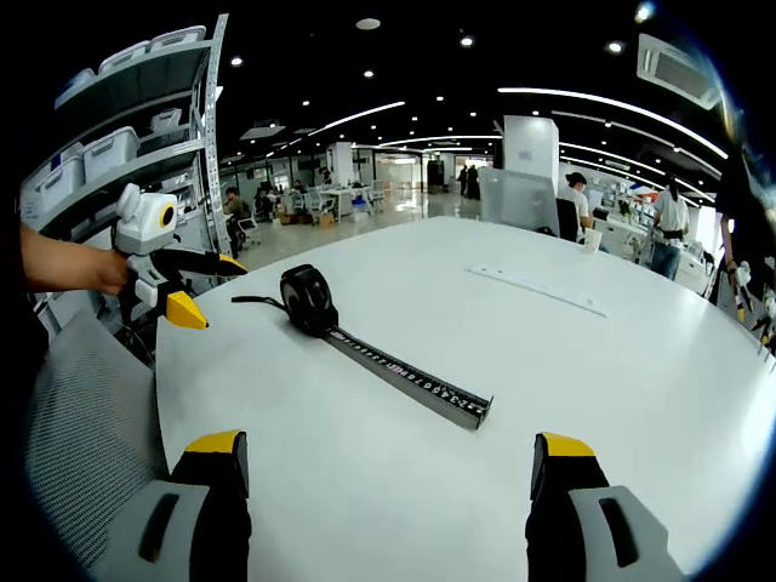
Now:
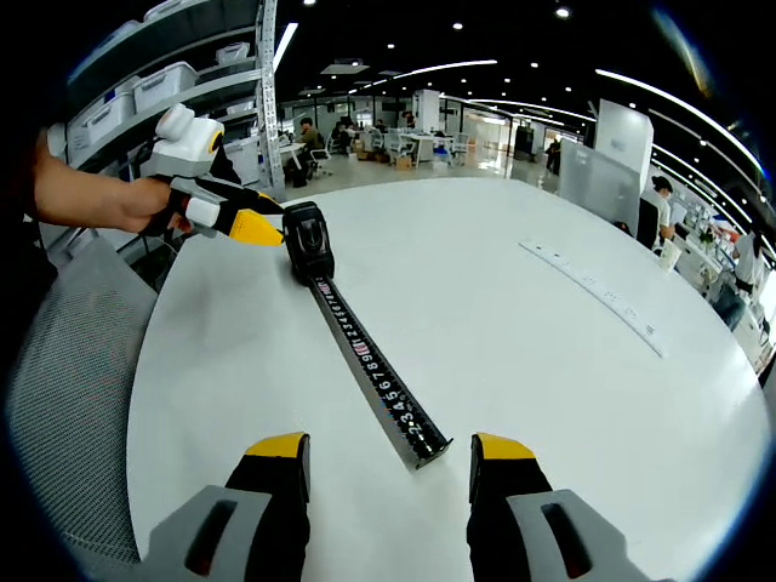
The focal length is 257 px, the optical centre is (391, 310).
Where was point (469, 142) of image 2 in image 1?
[385, 187]
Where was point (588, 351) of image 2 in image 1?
[548, 328]
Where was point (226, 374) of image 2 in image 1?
[281, 422]
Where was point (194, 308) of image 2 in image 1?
[209, 377]
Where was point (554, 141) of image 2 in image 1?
[464, 167]
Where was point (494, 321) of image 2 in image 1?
[475, 328]
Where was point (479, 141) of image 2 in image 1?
[393, 184]
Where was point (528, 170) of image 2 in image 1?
[443, 201]
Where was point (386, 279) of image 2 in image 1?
[382, 319]
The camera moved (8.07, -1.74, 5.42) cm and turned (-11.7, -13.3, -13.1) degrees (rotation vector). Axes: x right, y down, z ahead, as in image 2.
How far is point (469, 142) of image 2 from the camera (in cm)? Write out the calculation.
In image 1: (385, 187)
Lens distortion: too large to triangulate
Depth ~ 428.5 cm
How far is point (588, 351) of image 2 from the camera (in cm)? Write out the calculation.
In image 1: (548, 328)
Lens distortion: too large to triangulate
Depth ~ 20.6 cm
